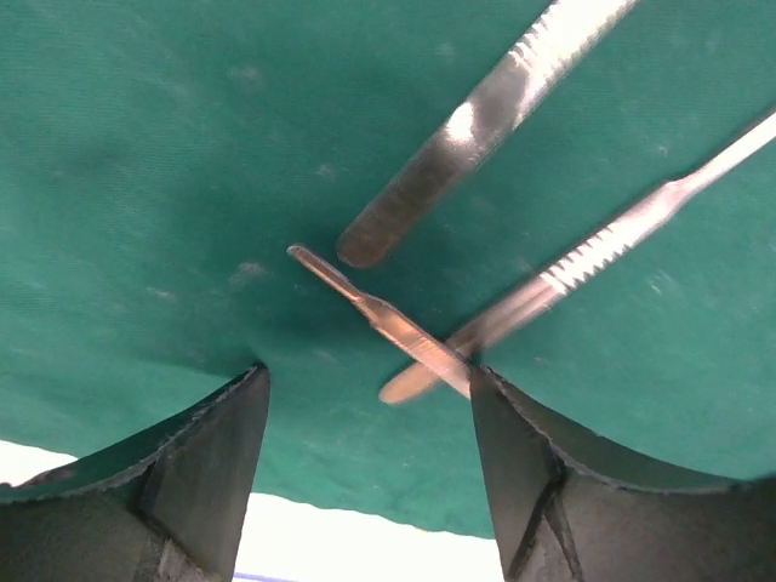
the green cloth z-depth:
10.3cm
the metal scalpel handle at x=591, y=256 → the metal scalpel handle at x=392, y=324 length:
5.6cm
